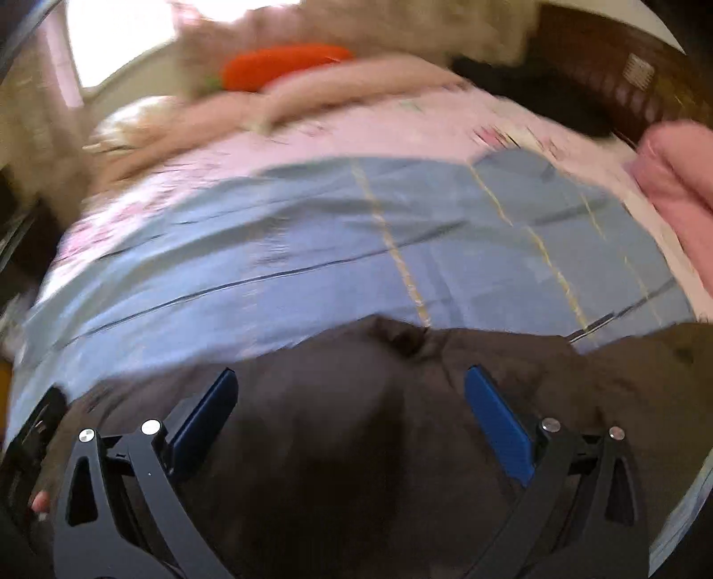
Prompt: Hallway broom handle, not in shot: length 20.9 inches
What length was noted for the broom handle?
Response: The broom handle's noted length is 20.9 inches.

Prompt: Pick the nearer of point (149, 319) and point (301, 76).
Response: point (149, 319)

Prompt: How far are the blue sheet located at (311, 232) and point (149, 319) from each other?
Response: 8.7 inches

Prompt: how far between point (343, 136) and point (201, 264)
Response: 14.0 inches

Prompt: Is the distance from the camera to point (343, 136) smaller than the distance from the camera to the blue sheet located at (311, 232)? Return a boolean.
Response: false

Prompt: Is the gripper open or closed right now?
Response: Open, jaws wide apart

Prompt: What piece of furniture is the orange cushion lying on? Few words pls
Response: On the bed

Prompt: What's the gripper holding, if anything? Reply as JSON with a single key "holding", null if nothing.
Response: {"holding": null}

